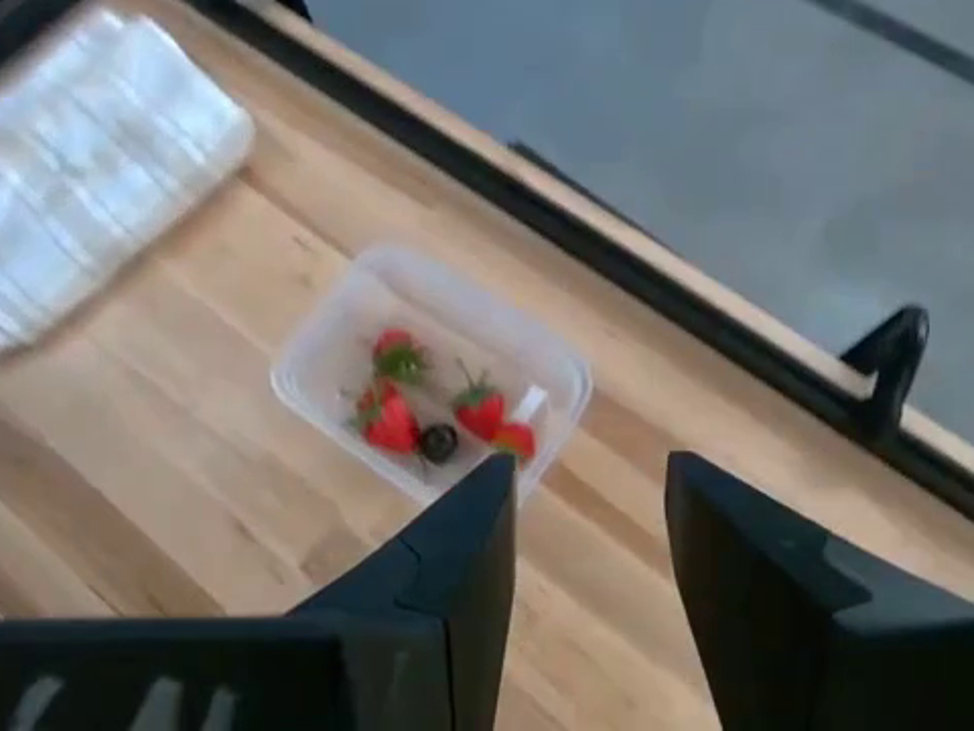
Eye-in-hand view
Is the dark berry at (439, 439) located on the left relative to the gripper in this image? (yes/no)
yes

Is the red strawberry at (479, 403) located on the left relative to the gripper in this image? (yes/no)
yes

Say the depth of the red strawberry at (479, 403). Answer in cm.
The red strawberry at (479, 403) has a depth from the camera of 43.2 cm.

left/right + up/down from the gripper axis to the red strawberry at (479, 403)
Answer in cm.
In the gripper frame, pointing the fingers straight at the red strawberry at (479, 403) calls for a shift of 4.7 cm to the left and 11.7 cm down.

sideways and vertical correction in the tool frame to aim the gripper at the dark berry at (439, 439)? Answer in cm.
The sideways and vertical offset from the gripper's axis to the dark berry at (439, 439) is 7.3 cm to the left and 13.8 cm down.

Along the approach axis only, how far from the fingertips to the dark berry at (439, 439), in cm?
The approach depth from the fingertips to the dark berry at (439, 439) is about 29.0 cm.

